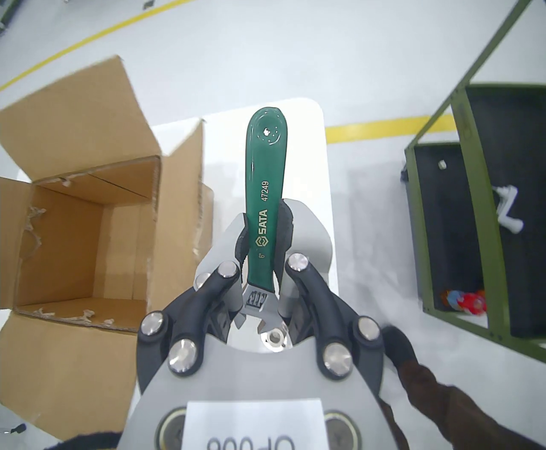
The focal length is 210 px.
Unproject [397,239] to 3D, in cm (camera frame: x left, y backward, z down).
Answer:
(-59.4, -88.3, 9.7)

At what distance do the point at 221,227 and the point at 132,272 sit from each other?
0.226m

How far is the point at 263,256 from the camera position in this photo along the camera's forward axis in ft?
0.440

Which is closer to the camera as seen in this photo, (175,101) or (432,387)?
(432,387)

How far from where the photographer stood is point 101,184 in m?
0.362

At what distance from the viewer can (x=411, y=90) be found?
993 mm

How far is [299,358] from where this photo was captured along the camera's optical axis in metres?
0.060

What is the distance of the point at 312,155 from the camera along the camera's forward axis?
0.403m

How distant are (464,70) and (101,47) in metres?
2.696

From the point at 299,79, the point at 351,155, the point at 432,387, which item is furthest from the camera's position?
the point at 299,79

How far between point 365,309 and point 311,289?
0.961 meters

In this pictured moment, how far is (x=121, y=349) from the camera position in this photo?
0.234 m

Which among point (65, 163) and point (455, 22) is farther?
point (455, 22)

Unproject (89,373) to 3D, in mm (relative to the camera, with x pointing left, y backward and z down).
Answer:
(210, -229, 188)

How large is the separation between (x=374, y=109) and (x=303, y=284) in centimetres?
123.7

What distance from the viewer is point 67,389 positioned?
0.224 metres

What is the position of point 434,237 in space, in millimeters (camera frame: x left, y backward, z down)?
(-658, -749, 79)

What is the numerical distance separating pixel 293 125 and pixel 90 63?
7.499ft

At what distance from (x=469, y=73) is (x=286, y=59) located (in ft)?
3.380

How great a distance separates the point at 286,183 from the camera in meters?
0.404

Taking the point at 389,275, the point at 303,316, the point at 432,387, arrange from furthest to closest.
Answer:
the point at 389,275, the point at 432,387, the point at 303,316

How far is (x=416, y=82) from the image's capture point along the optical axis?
3.268 feet

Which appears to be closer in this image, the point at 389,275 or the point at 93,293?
the point at 93,293
